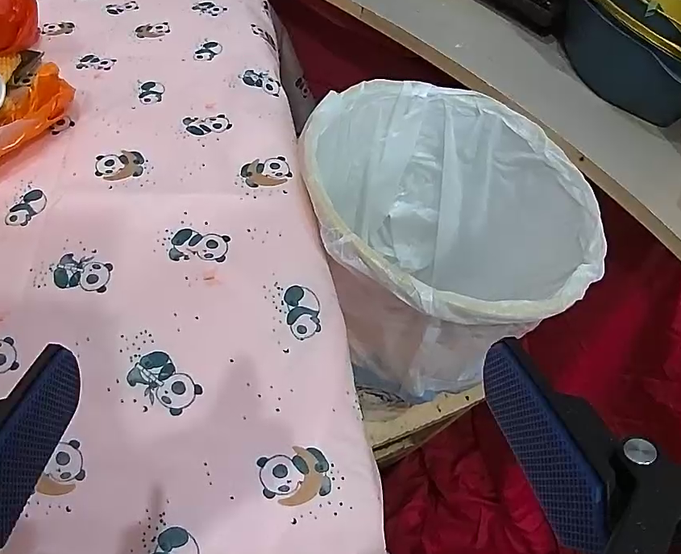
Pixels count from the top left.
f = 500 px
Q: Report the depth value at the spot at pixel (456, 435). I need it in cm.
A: about 80.3 centimetres
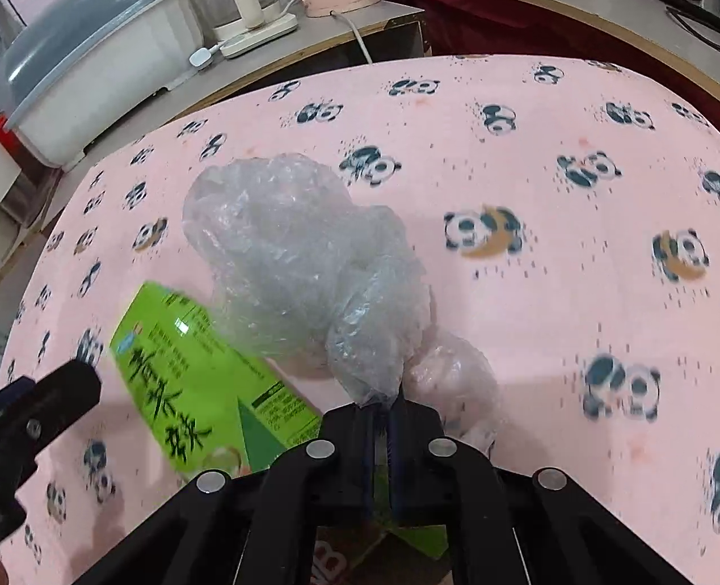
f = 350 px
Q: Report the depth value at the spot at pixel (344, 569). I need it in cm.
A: about 8.6 centimetres
